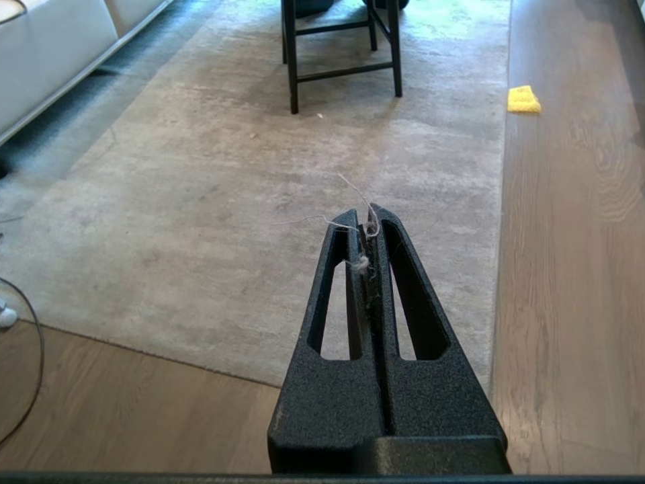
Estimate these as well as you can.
Checking: how far is the spot at pixel 227,374 from my camera right now? 1.00 m.
Estimate the true distance between the spot at pixel 61,48 and the spot at pixel 227,374. Around 1.32 m.
Give the depth of the spot at pixel 40,364 relative to the camera. Estimated at 1.05 m.
Compare the spot at pixel 61,48 with the spot at pixel 519,199: which one is closer to the camera? The nearer one is the spot at pixel 519,199.
Work out how far the spot at pixel 89,184 is from the spot at pixel 48,280. Around 0.39 m.
Please tell me the depth of the spot at pixel 48,280 as seen from the camera. About 1.21 m.
